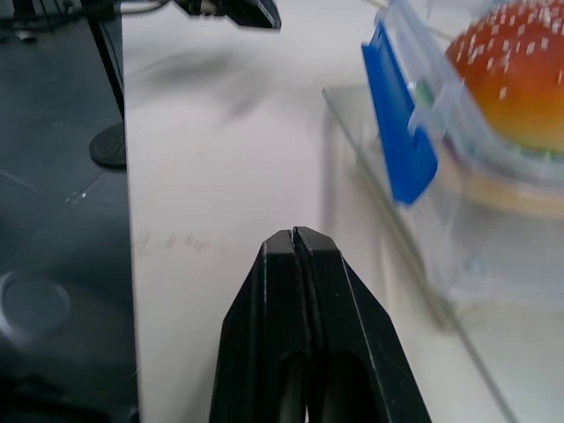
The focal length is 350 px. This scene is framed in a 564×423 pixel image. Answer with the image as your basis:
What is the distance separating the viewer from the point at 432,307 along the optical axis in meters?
0.161

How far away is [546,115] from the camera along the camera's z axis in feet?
0.454

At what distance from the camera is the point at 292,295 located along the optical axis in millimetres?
65

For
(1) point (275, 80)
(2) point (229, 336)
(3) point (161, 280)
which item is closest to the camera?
(2) point (229, 336)

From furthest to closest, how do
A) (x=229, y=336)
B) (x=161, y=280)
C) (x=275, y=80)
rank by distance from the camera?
(x=275, y=80)
(x=161, y=280)
(x=229, y=336)

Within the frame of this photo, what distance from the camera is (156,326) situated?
0.160 meters

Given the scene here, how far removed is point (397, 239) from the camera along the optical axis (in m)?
0.191

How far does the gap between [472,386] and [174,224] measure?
0.553 feet

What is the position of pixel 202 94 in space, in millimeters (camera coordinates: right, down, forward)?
(-70, -107, 321)

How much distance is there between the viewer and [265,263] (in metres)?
0.072

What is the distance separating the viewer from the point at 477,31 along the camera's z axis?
0.553 feet

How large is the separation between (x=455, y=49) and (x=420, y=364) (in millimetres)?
150

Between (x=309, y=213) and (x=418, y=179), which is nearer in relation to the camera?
(x=418, y=179)

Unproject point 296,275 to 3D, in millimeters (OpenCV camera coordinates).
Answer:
(4, 13, 69)

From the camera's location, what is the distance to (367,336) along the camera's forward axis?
60 mm

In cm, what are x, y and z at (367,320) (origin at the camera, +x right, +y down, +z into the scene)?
(1.6, 2.0, 6.3)

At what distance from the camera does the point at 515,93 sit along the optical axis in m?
0.142

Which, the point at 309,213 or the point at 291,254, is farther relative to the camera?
the point at 309,213

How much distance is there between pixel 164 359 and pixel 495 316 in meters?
0.150

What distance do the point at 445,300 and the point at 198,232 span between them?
135 mm

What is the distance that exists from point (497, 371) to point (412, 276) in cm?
5.2

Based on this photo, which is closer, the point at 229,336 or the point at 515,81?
the point at 229,336

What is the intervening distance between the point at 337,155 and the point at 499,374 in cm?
15.8
